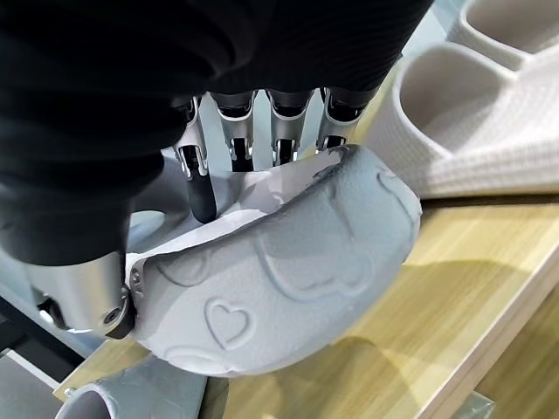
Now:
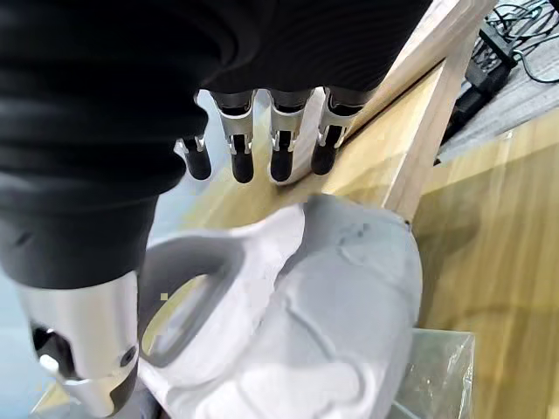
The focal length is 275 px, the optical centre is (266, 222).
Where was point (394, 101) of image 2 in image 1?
[515, 196]
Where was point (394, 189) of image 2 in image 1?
[479, 350]
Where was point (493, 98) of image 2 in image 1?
out of view
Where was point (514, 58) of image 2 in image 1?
out of view
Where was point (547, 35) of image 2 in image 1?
out of view
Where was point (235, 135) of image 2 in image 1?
on the gripper
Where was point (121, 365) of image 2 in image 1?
on the gripper
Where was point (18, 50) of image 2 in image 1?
on the gripper
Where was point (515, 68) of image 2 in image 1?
out of view
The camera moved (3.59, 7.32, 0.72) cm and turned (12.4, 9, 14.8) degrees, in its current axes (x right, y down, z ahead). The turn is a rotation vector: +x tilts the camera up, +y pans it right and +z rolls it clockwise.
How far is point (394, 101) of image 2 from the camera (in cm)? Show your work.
Same point in image 1: (515, 196)
Lens distortion: small
With the camera's turn undone = (515, 196) rotated by (-12.4, -9, -14.8) degrees = (437, 205)
Parallax in y = 205 - 101 = 104 px
Pixels from centre = 205 - 222 = -17 px
Depth = (focal length · move down - pixels from centre · move ahead) / parallax = (275 · 7.32 - (-17) · 0.72) / 104 = (2013 - (-12.24)) / 104 = 2025.24 / 104 = 19.5 cm
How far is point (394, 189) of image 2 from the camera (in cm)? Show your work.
Same point in image 1: (479, 350)
Lens distortion: small
With the camera's turn undone = (479, 350) rotated by (-12.4, -9, -14.8) degrees = (466, 354)
Parallax in y = 354 - 189 = 165 px
Pixels from centre = 354 - 222 = 132 px
Depth = (focal length · move down - pixels from centre · move ahead) / parallax = (275 · 7.32 - 132 · 0.72) / 165 = (2013 - 95.04) / 165 = 1917.96 / 165 = 11.6 cm
